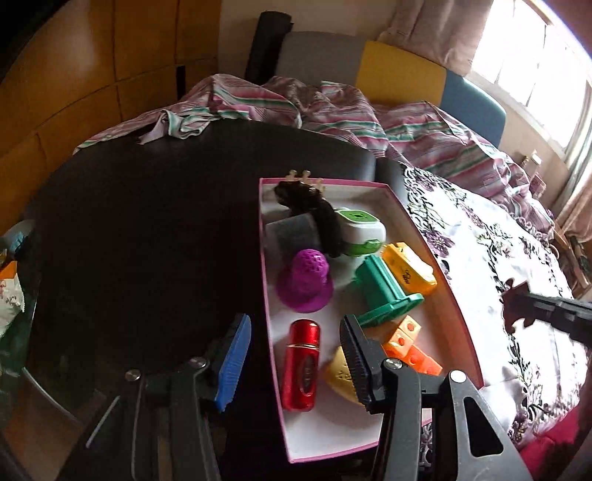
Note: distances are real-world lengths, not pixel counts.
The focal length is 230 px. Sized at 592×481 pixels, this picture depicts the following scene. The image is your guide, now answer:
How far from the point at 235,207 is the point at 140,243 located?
0.445 ft

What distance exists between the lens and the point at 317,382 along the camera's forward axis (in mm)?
165

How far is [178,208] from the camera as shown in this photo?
0.917 ft

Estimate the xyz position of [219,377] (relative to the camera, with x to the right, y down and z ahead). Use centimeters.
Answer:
(-2.7, 4.2, 7.1)

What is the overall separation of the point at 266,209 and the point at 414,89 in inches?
36.82

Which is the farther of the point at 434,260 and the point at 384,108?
the point at 384,108

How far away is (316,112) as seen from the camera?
606mm

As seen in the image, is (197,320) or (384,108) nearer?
(197,320)

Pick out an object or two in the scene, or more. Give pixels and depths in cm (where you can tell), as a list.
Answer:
- dark round table (148, 222): 25.8 cm
- orange holed plastic block (405, 342): 16.5 cm
- glossy red metal cylinder (302, 365): 15.2 cm
- white flowered tablecloth (500, 259)

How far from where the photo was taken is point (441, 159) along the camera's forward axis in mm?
561

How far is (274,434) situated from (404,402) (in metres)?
0.134

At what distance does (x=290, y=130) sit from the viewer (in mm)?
489

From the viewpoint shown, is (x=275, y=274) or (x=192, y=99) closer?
(x=275, y=274)

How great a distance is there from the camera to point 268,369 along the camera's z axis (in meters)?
0.173

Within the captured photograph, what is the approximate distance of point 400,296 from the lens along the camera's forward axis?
18.2cm

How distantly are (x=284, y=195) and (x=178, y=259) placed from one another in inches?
5.46

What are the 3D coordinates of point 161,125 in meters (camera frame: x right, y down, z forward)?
(-0.317, -0.319, 0.407)

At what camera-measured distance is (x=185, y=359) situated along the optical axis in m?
0.166
